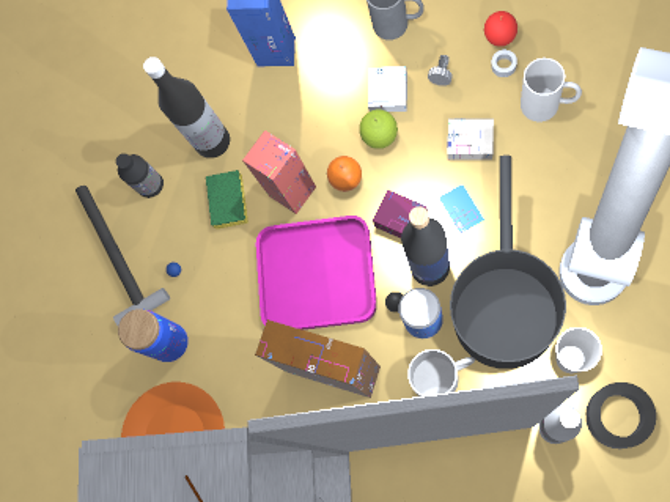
Input: Is it the surface at (x=186, y=482) or the surface at (x=282, y=232) that's closer to the camera?
Output: The surface at (x=186, y=482)
Input: how far away is the card near (x=461, y=208) from the tray near (x=316, y=273)
In m, please.
Output: 0.31 meters
Input: Estimate how far from the lens the tray near (x=316, y=273) is. In m, please.
Output: 1.51 meters
Input: For this image, determine the depth of the card near (x=461, y=208). In m, please.
Output: 1.50 meters
Input: How far back from the lens is the box near (x=261, y=21) (m)?
Output: 1.50 meters
Input: Let me know the depth of the surface at (x=625, y=444). In m, please.
Output: 1.27 meters
Input: Work out how far the surface at (x=345, y=496) is from the camera's viewpoint. In m, please.
Output: 1.37 meters
